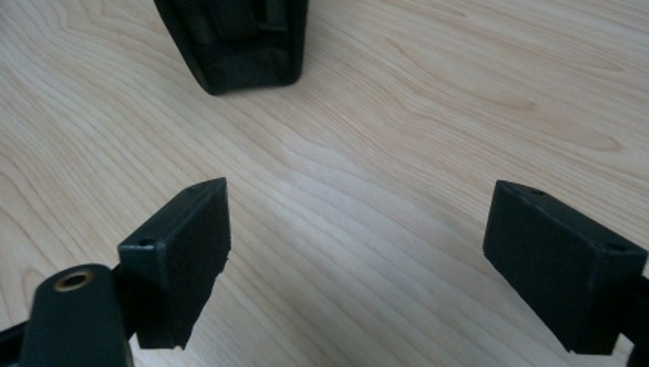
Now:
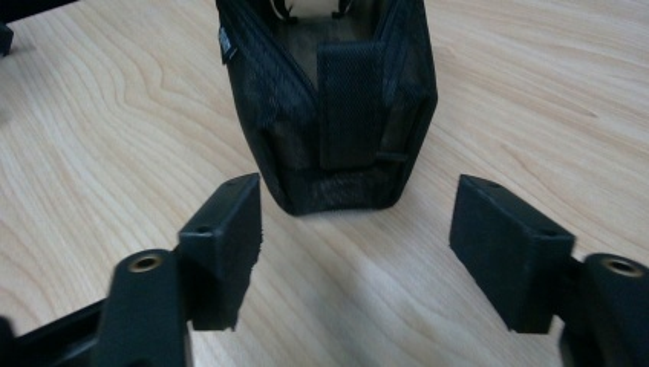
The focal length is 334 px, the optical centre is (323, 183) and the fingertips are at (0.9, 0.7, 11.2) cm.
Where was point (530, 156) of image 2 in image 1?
[408, 45]
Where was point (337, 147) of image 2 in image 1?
[225, 14]
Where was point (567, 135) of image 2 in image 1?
[440, 29]
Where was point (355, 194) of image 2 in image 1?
[259, 69]
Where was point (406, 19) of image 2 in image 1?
out of view
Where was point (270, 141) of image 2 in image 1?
[178, 13]
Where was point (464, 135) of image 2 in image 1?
[359, 34]
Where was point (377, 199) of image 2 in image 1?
[278, 74]
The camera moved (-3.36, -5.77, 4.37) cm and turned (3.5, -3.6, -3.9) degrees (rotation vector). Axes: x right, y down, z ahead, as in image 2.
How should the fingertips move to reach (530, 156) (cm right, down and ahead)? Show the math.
In image 1: (408, 45)
Lens distortion: small
With the camera's turn undone = (408, 45) rotated by (-3.5, 3.6, 3.9) degrees = (437, 73)
Parallax in x = 437 - 530 = -93 px
Pixels from centre = 437 - 323 = 114 px
Depth = (focal length · move right - pixels from centre · move ahead) / parallax = (334 · (-3.36) - 114 · 4.37) / (-93) = (-1122.24 - 498.18) / (-93) = -1620.42 / (-93) = 17.4 cm
Right of the camera = (x - centre x) · depth / focal length = (530 - 323) · 17.4 / 334 = 10.8 cm
Down from the camera = (y - centre y) · depth / focal length = (156 - 183) · 17.4 / 334 = -1.4 cm
From the fingertips = (right, down, depth) - fingertips = (10.8, -1.4, 17.4) - (0.9, 0.7, 11.2) = (9.9, -2.1, 6.2) cm
Between the fingers? no
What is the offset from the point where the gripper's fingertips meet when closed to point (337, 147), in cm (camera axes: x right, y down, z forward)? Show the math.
In image 1: (225, 14)
Lens distortion: small
With the camera's turn undone = (225, 14) rotated by (-3.5, 3.6, 3.9) degrees = (260, 36)
Parallax in y = 36 - 147 = -111 px
Pixels from centre = 36 - 183 = -147 px
Depth = (focal length · move down - pixels from centre · move ahead) / parallax = (334 · (-5.77) - (-147) · 4.37) / (-111) = (-1927.18 - (-642.39)) / (-111) = -1284.79 / (-111) = 11.6 cm
Right of the camera = (x - centre x) · depth / focal length = (337 - 323) · 11.6 / 334 = 0.5 cm
Down from the camera = (y - centre y) · depth / focal length = (147 - 183) · 11.6 / 334 = -1.3 cm
From the fingertips = (right, down, depth) - fingertips = (0.5, -1.3, 11.6) - (0.9, 0.7, 11.2) = (-0.4, -2.0, 0.4) cm
Between the fingers? maybe
